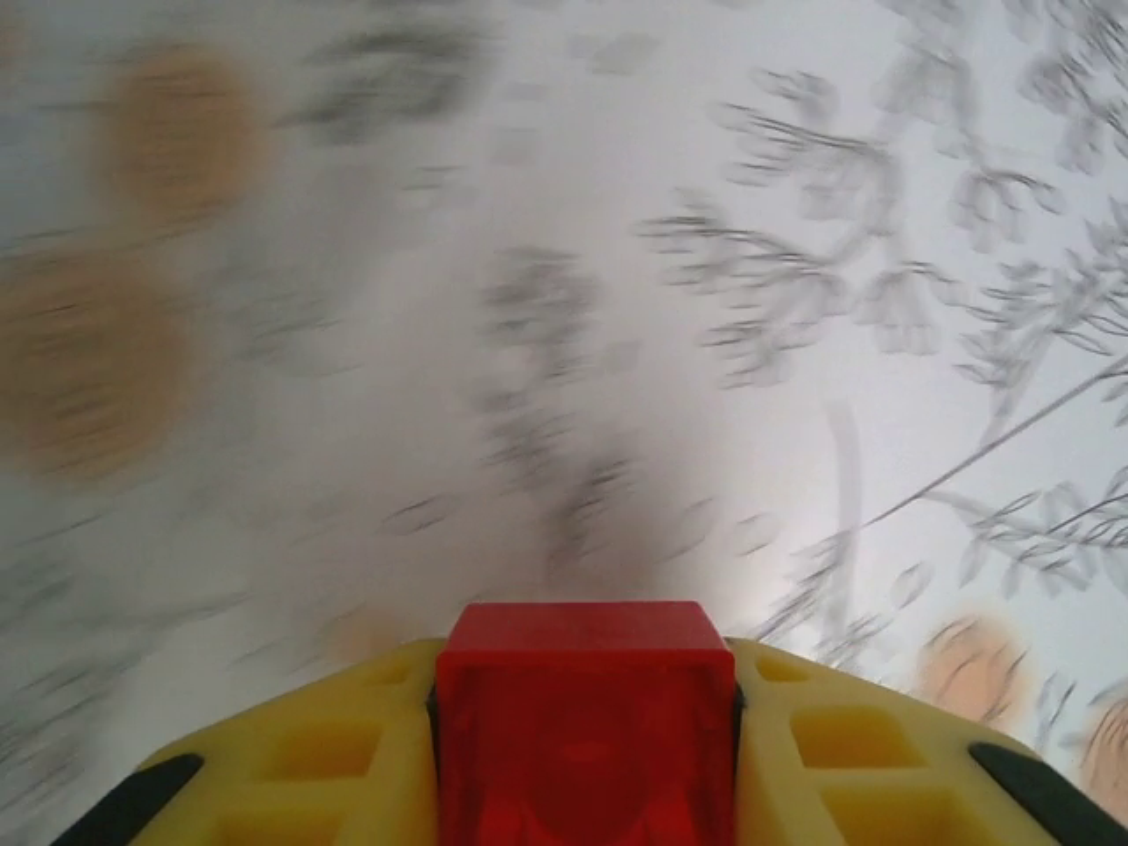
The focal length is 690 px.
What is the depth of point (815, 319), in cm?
11.7
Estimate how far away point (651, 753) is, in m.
0.070
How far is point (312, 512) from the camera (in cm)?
11.4
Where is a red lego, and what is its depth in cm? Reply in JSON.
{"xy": [586, 681], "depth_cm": 7.2}
